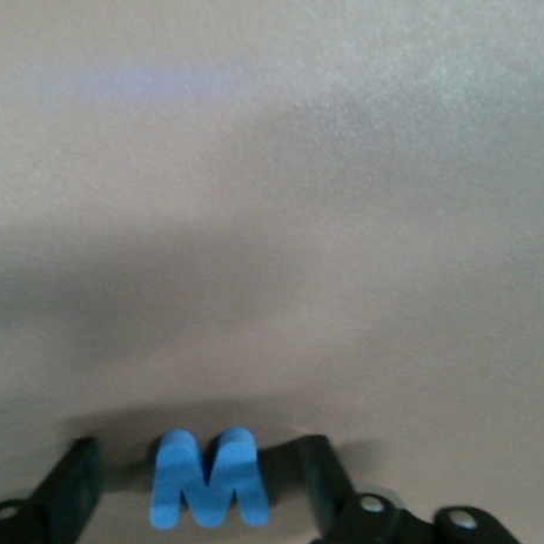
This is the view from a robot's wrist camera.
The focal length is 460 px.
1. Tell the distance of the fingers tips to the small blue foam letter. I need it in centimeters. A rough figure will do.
2 cm.
